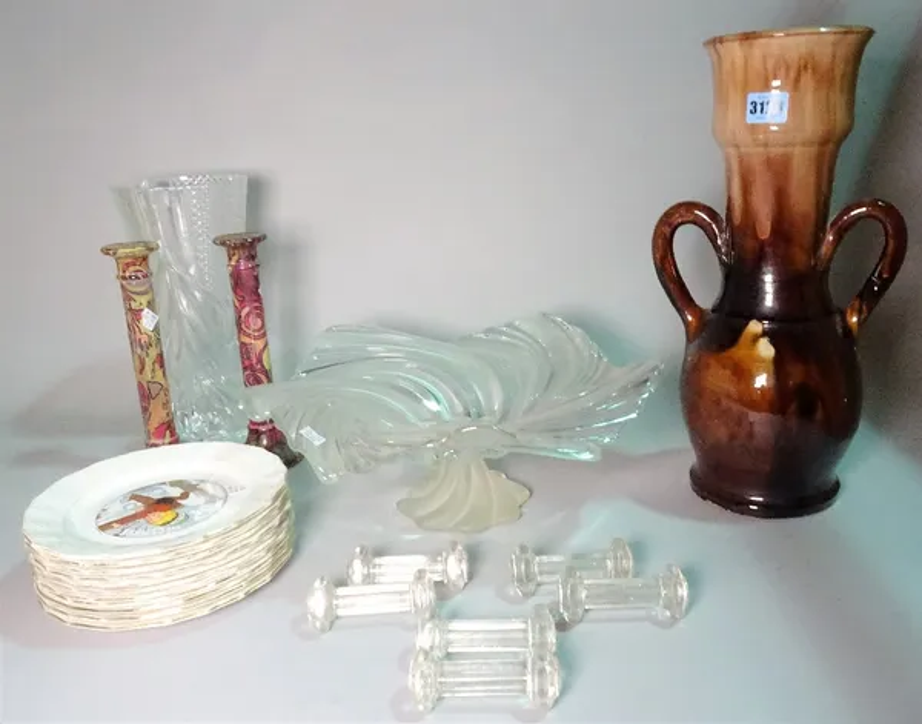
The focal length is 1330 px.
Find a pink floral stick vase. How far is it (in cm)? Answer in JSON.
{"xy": [254, 337], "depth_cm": 124.9}
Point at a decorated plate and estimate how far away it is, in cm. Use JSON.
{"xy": [152, 501], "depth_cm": 108.7}
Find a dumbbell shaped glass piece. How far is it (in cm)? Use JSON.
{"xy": [484, 678], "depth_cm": 94.2}
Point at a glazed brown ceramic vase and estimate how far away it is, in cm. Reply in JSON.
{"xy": [778, 277], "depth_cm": 110.7}
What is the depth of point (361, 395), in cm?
123.5
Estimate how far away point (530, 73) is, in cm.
129.0
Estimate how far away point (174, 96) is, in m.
1.306
